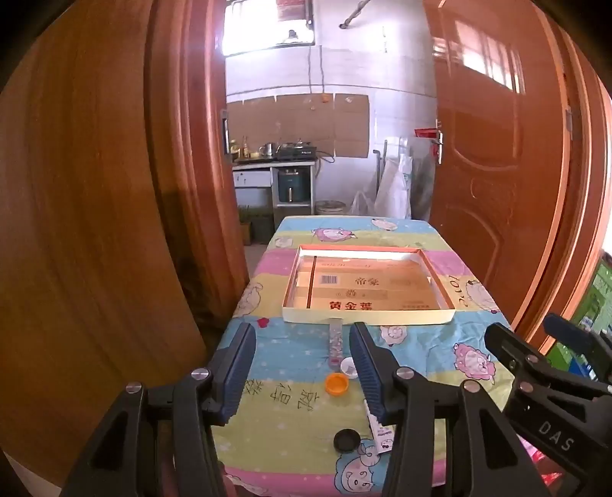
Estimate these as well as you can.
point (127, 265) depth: 18 cm.
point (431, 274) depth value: 45 cm.
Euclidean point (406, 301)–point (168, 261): 40 cm.
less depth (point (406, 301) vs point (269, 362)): Point (269, 362).
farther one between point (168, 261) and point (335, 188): Point (335, 188).
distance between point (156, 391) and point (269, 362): 26 cm.
